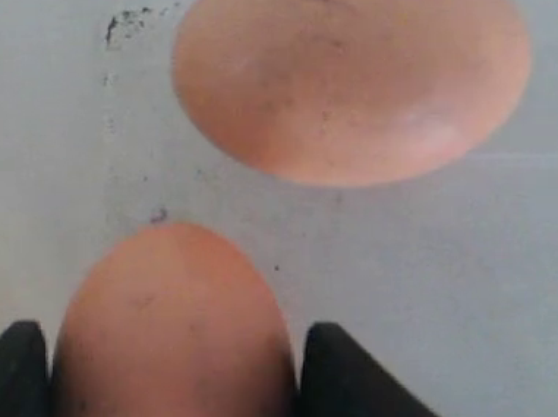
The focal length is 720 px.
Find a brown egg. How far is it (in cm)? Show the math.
Location: (175, 388)
Edges: (53, 393), (295, 393)
Apparent span = 295 - 53 = 242 px
True span ≈ 3.8 cm
Distance from the camera = focal length × true span / apparent span = 720 × 3.8 / 242 = 11.3 cm
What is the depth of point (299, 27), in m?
0.11
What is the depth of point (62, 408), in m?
0.11
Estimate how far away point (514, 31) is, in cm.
11.0
